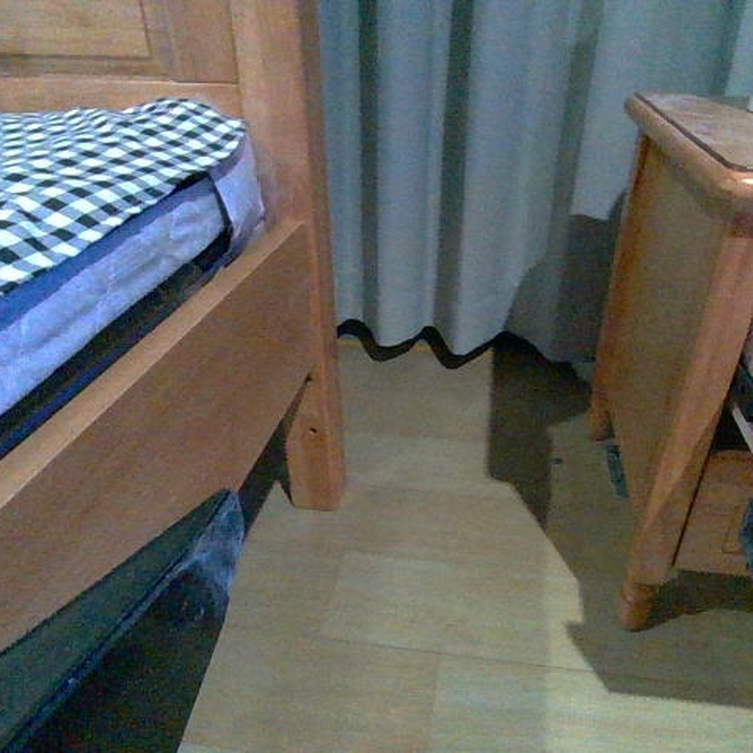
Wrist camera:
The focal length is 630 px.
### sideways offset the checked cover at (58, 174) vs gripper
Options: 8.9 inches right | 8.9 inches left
8.9 inches left

